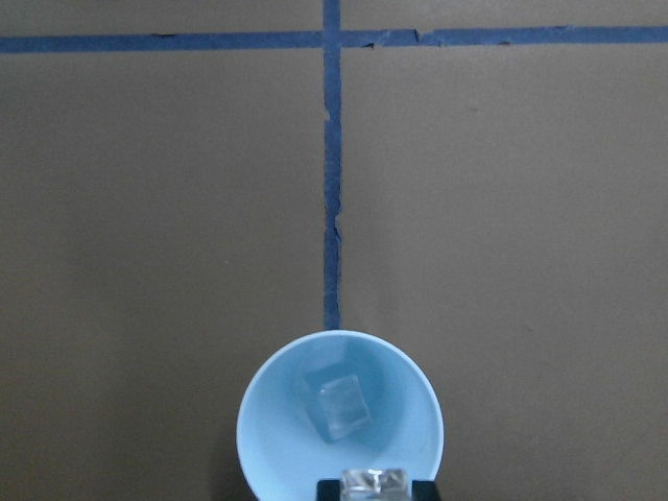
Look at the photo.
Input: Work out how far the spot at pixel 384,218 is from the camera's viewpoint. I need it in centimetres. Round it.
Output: 27 centimetres
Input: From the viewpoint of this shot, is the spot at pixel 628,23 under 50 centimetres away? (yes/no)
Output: Yes
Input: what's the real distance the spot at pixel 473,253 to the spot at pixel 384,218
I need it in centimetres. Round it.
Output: 5 centimetres
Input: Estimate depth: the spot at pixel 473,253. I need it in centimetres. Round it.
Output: 27 centimetres
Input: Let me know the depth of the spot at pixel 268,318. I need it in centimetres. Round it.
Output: 27 centimetres
